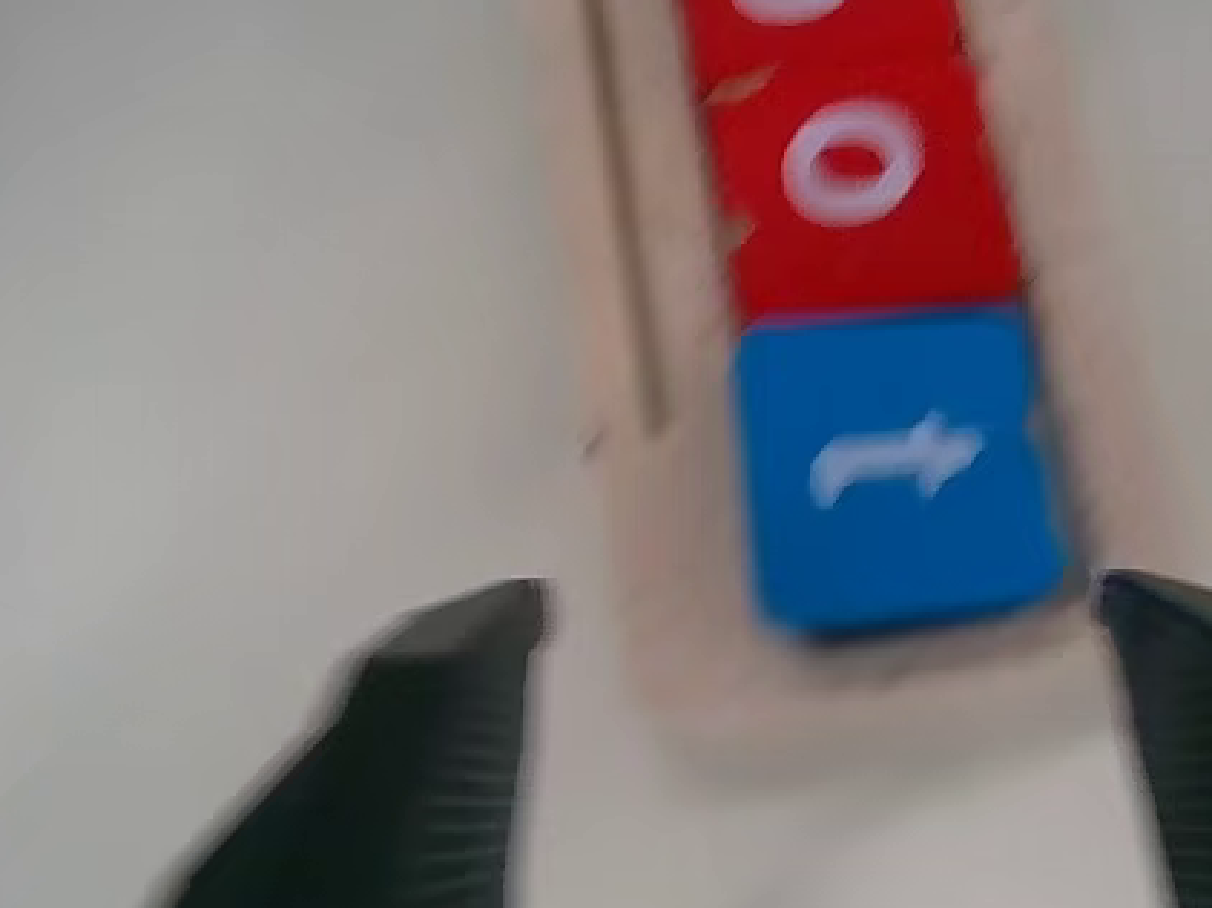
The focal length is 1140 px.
Question: The blue tile @ (891, 464) width?
Answer: about 0.029 meters

